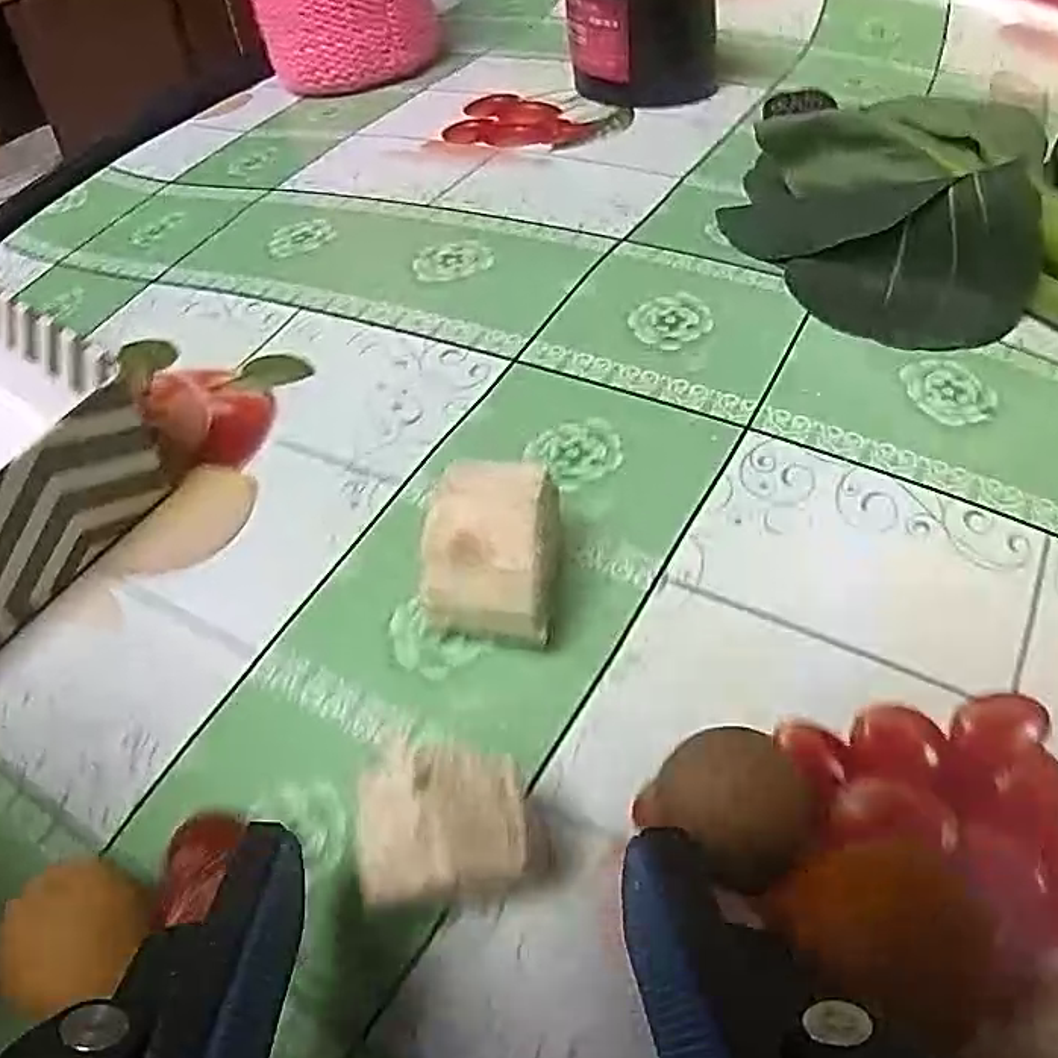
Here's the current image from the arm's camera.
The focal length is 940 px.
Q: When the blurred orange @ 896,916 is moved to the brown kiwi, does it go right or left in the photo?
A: left
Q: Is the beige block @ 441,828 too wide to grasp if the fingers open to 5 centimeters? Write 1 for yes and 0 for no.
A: 0
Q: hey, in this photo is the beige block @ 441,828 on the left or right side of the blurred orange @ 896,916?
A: left
